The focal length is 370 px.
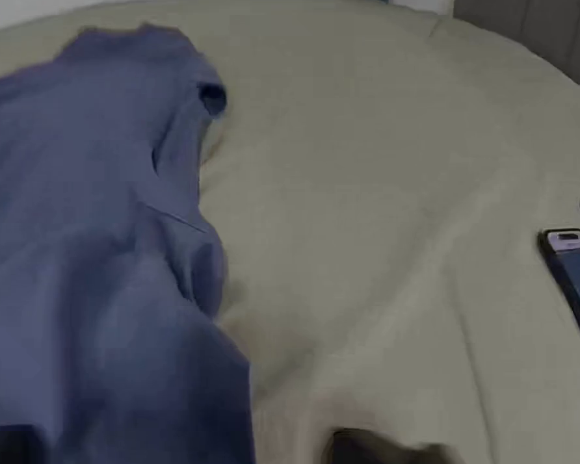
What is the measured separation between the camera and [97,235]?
0.191 meters

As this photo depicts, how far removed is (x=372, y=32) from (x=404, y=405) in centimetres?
54.6

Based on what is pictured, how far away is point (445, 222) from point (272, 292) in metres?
0.134

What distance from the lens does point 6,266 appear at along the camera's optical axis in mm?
166

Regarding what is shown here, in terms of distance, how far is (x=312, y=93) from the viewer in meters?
0.340

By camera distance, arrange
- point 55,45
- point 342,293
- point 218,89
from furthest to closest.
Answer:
1. point 55,45
2. point 218,89
3. point 342,293

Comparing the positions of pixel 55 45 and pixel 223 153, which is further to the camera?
pixel 55 45

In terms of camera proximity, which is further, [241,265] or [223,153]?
[223,153]

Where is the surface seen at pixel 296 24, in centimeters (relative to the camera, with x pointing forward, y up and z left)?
(51.9, 31.6, -2.7)

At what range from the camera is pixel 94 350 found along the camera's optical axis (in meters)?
0.145

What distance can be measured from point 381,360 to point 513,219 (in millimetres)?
171

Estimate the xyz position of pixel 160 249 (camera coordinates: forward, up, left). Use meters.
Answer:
(0.192, -0.009, 0.070)

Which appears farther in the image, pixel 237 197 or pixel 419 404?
pixel 237 197

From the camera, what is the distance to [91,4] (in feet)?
2.259

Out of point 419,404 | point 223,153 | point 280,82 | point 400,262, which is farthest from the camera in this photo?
point 280,82

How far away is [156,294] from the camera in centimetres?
16.6

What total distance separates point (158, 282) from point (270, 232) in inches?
2.81

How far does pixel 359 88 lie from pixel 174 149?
0.693 feet

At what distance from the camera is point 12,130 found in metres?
0.245

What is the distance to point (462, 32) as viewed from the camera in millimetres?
645

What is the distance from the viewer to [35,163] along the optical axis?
0.225 m

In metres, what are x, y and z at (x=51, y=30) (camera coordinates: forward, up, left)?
(0.511, 0.386, 0.402)

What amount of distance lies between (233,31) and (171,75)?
0.223 meters
